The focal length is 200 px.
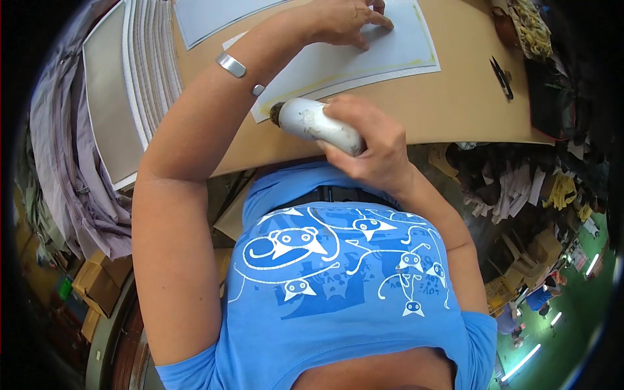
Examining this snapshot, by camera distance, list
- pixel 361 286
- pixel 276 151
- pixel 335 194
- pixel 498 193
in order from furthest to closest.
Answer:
pixel 498 193
pixel 276 151
pixel 335 194
pixel 361 286

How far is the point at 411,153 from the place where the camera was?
0.98m

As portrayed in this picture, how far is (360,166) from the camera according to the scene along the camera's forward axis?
18.2 centimetres

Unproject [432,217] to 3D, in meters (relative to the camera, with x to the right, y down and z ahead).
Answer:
(0.137, 0.015, 0.215)

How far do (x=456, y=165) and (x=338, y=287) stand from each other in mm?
872

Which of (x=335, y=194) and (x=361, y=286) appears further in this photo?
(x=335, y=194)

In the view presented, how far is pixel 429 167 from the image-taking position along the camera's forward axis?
107.7 cm

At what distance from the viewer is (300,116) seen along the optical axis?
18.2cm

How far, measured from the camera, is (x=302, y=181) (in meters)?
0.27

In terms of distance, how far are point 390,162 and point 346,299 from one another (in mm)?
123

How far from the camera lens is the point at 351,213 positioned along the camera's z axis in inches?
7.50

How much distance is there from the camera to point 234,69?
11.5 centimetres

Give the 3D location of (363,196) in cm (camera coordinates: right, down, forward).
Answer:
(5.5, -1.0, 24.5)

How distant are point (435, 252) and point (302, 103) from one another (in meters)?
0.20

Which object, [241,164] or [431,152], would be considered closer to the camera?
[241,164]

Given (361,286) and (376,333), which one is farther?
(361,286)

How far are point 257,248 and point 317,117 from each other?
132 millimetres

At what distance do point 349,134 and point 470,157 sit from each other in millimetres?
815

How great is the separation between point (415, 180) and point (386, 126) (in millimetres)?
87

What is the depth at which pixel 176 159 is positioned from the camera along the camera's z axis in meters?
0.12

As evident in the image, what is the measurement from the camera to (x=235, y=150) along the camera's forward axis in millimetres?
266

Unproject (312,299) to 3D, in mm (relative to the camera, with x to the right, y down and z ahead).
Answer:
(-5, 75, 145)

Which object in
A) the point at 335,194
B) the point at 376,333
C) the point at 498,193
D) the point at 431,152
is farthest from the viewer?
the point at 431,152
